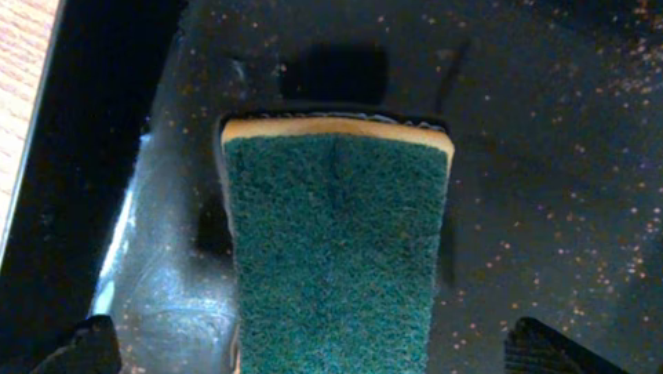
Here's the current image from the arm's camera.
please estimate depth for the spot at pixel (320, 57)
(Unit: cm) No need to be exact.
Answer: 12 centimetres
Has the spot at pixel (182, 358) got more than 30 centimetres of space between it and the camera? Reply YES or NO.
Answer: NO
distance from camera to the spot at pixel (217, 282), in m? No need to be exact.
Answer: 0.13 metres
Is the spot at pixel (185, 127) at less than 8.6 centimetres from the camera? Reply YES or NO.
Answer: NO
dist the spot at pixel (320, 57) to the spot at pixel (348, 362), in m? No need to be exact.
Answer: 0.08 metres
